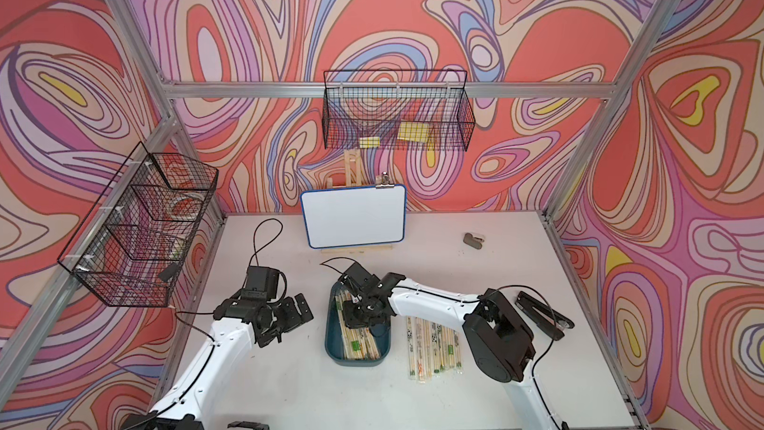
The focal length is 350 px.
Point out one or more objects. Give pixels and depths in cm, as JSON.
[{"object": "blue framed whiteboard", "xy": [338, 223], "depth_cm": 104.6}]
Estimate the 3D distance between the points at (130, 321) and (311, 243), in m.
0.499
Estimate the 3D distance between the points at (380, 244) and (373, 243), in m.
0.028
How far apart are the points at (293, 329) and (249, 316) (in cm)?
20.0
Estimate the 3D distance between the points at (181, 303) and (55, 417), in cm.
43.3
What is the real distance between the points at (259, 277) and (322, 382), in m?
0.374
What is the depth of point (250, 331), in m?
0.562
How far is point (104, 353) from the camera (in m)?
0.736
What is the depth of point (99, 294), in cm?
66.6
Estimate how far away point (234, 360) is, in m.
0.528
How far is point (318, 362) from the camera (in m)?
0.890
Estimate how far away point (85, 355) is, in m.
0.685
